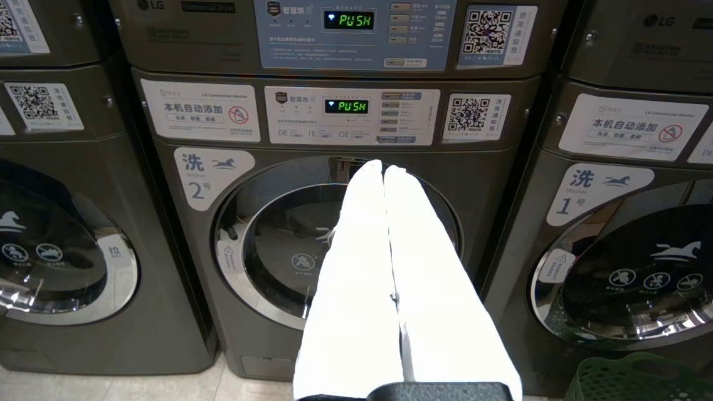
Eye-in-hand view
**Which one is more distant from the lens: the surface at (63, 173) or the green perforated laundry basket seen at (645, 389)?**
The green perforated laundry basket seen at (645, 389).

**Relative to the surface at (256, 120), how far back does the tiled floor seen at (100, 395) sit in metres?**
0.520 m.

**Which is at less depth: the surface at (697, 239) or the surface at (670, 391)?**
The surface at (697, 239).

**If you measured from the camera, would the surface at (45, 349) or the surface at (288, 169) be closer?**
The surface at (288, 169).

